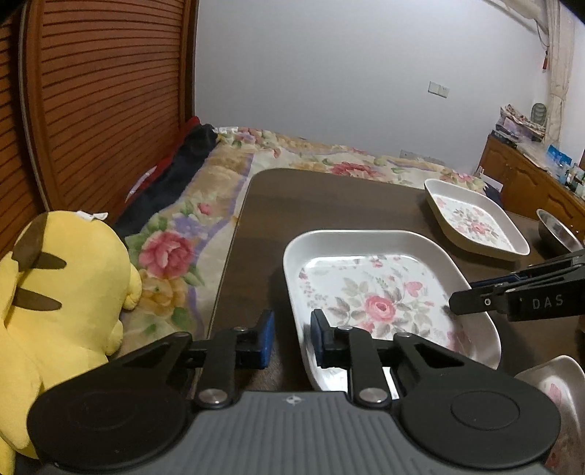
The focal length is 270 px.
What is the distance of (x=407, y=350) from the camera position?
82mm

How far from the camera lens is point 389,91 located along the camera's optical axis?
1.59 meters

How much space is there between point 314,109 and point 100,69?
1.59m

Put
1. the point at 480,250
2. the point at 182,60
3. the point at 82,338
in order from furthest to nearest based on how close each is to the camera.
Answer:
the point at 182,60
the point at 82,338
the point at 480,250

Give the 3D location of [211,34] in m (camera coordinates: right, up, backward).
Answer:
(-0.572, 1.506, -1.349)

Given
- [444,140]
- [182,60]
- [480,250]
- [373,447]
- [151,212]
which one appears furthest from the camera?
[444,140]

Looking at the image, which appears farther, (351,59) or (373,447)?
(351,59)

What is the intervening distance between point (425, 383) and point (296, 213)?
226mm

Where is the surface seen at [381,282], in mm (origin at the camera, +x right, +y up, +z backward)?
(69, -22, -210)

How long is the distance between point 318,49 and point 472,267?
1820 mm

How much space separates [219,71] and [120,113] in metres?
1.39

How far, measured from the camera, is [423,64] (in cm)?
142.4

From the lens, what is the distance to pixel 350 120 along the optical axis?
1.76 m

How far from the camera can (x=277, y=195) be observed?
292 millimetres

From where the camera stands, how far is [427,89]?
5.057ft

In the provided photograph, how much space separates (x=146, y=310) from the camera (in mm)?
418

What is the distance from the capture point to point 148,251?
483 mm

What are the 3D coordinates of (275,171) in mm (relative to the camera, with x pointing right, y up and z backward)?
(-26, 106, -335)

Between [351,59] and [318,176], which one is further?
[351,59]

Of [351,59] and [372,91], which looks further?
[372,91]

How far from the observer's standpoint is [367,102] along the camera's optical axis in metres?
1.66

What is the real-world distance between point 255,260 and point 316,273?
5.0 cm
